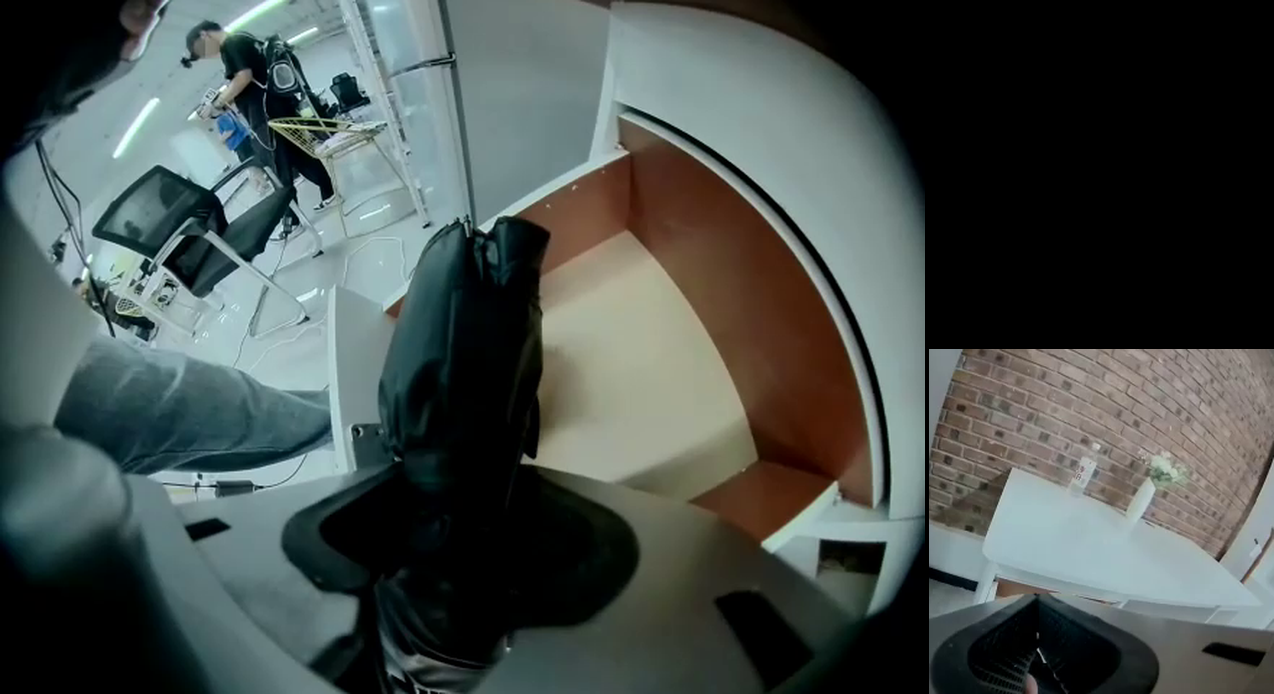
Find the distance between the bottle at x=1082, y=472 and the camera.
70.0 centimetres
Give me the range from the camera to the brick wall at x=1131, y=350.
66.9 centimetres
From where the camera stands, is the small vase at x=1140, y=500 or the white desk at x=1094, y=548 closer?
the white desk
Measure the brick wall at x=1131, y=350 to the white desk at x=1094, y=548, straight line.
85.3 centimetres
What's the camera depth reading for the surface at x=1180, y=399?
86.9 centimetres
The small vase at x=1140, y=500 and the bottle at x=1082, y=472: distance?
29.3 centimetres
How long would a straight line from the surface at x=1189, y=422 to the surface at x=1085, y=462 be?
66.9 centimetres
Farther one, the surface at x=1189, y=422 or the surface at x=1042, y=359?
the surface at x=1189, y=422
